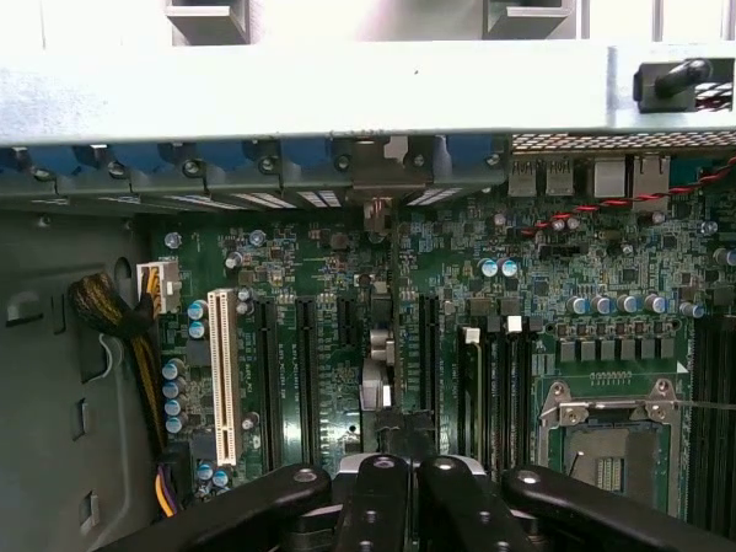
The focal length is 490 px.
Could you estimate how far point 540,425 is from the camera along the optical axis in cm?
24.9

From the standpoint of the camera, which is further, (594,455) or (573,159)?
(594,455)

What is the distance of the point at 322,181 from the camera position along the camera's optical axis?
13.2 cm

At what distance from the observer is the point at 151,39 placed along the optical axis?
0.810 ft

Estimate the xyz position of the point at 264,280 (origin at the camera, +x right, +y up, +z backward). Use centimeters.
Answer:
(-5.2, -0.2, -24.2)

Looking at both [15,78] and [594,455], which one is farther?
[594,455]

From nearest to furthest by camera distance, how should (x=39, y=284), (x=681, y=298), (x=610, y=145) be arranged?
1. (x=39, y=284)
2. (x=610, y=145)
3. (x=681, y=298)

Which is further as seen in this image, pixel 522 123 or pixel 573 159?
pixel 573 159

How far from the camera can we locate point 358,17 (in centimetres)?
24.6

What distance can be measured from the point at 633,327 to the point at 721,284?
0.052m

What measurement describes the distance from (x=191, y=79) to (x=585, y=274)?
0.706 ft

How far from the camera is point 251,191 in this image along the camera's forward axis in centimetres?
14.2

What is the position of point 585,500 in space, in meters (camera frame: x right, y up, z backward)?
(0.041, -0.043, -0.090)

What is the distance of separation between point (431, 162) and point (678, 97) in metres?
0.058

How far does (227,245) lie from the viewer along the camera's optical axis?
241 mm

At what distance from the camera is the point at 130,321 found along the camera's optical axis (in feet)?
0.599

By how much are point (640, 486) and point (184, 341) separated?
0.250 metres

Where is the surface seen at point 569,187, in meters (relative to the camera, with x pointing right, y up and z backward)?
(0.095, 0.042, -0.226)

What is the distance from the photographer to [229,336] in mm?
234

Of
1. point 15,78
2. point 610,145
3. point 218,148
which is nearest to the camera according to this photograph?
point 15,78

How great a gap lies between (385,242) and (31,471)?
167mm

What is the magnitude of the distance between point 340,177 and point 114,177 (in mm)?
61

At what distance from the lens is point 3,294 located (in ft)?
0.489
